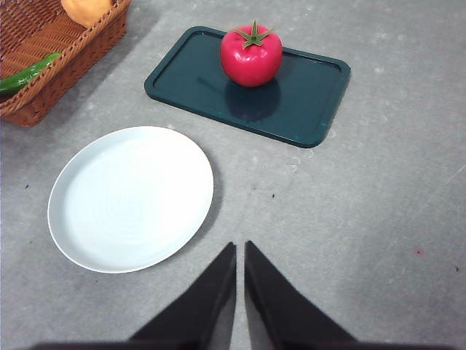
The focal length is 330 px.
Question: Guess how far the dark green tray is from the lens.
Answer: 44.9 cm

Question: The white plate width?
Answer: 18.3 cm

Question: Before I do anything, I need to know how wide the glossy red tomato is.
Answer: 8.2 cm

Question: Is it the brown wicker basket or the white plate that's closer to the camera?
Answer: the white plate

